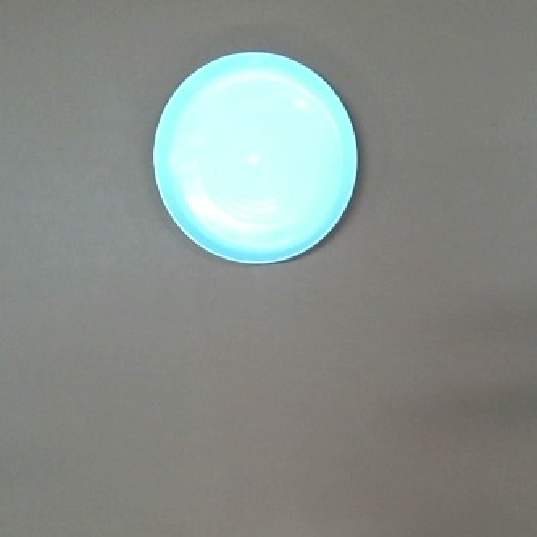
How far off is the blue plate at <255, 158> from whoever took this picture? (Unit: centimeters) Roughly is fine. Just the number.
58

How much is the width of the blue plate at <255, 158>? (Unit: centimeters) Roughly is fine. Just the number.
19

